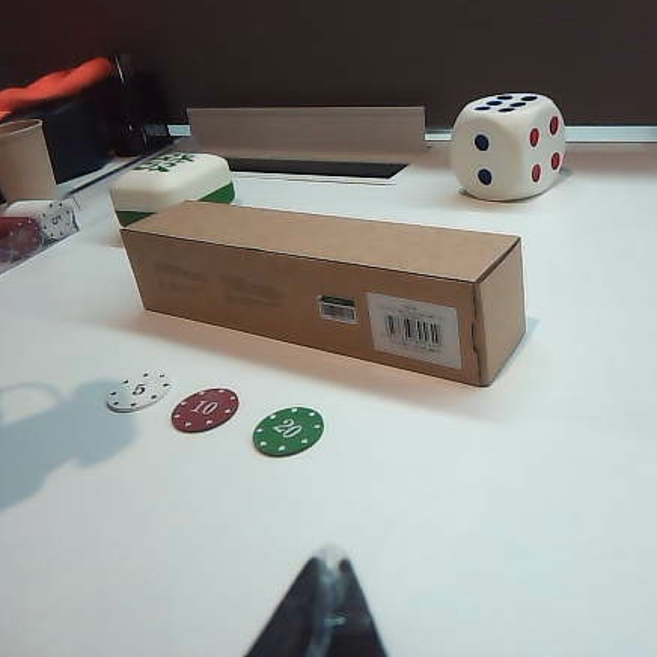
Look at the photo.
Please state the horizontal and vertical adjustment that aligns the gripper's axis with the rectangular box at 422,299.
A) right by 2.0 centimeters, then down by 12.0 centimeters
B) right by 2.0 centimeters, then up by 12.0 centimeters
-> A
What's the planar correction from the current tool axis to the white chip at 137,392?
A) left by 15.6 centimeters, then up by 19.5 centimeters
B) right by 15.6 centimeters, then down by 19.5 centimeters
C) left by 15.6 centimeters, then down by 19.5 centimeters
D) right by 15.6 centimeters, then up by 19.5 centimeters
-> C
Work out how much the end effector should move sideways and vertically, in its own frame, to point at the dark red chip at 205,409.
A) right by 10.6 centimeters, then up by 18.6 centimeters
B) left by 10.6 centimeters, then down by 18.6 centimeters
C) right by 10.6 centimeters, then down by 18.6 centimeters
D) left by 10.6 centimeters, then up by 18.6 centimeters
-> B
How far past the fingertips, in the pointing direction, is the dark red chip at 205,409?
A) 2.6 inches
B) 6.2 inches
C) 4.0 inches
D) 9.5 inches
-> D
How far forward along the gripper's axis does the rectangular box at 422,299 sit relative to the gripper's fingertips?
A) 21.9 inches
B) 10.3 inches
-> B
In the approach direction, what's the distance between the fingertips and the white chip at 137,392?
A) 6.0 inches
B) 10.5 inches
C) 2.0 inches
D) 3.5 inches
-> B
